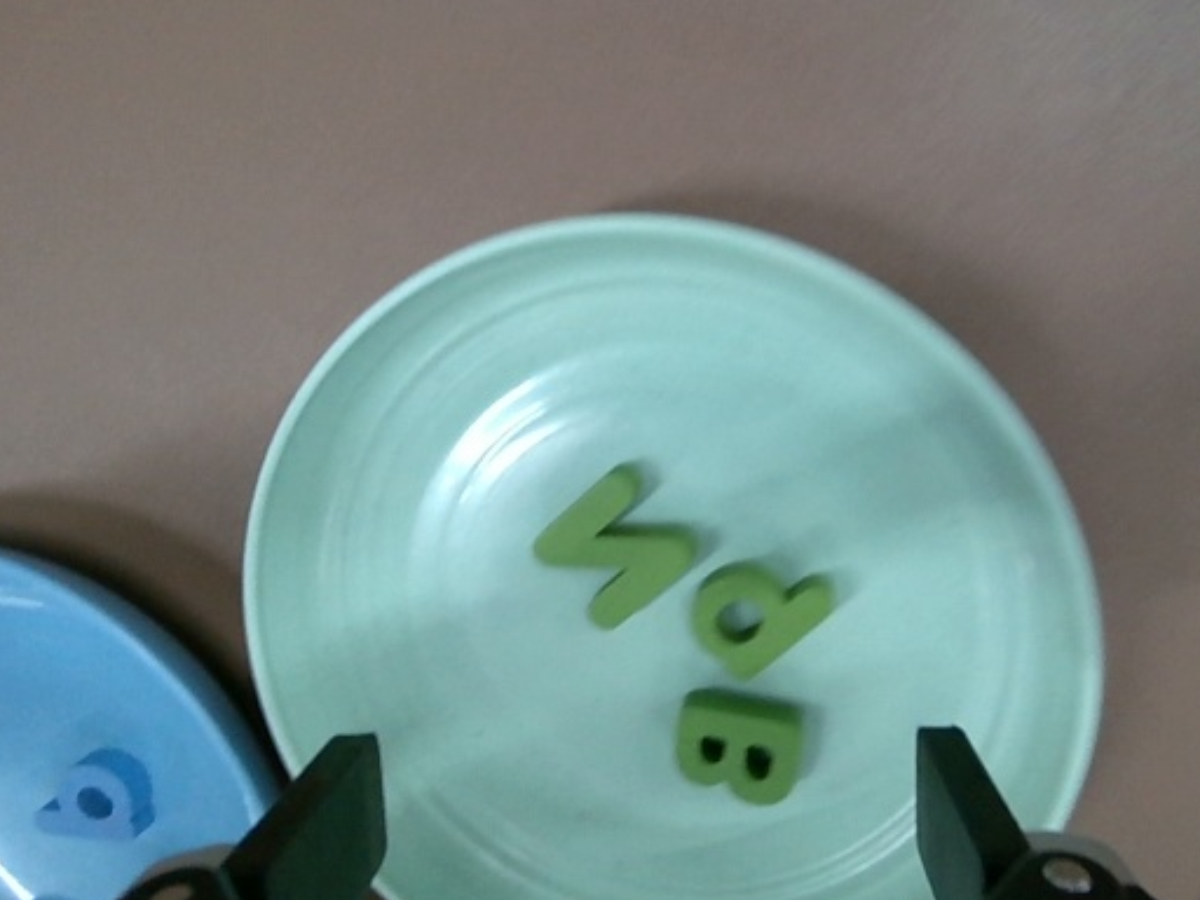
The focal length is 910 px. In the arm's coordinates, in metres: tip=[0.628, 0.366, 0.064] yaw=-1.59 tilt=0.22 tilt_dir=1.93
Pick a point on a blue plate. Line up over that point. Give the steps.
Blue plate: at (106, 758)
Where the gripper would land: (715, 611)
Offset right in the picture ≈ -0.183 m
Offset up in the picture ≈ -0.059 m
Picture right, in the arm's axes = (cos(yaw), sin(yaw)) = (cos(-1.59), sin(-1.59)) = (-0.019, -1.000)
Picture up, in the arm's axes = (-sin(yaw), cos(yaw)) = (1.000, -0.019)
Move = offset right · picture right + offset up · picture up = -0.183 · (-0.019, -1.000) + (-0.059) · (1.000, -0.019) = (-0.056, 0.184) m
New position = tip + move = (0.628, 0.366) + (-0.056, 0.184) = (0.572, 0.550) m
Distance to move = √((-0.056)² + 0.184²) = 0.192 m
Lined up already (within 0.02 m)? 0.192 ≥ 0.02, so no
